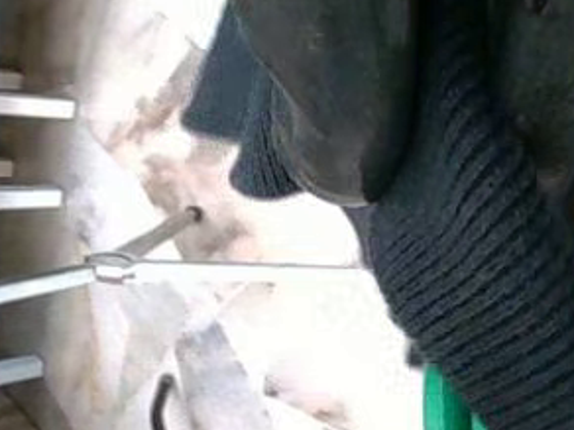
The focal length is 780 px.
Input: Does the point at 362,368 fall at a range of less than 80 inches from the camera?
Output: Yes
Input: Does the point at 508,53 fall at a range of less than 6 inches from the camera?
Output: Yes
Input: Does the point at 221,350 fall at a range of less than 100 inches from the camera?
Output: Yes
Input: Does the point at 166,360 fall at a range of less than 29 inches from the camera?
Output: No
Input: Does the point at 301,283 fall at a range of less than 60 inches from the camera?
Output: Yes
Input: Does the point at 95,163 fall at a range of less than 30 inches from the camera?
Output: No
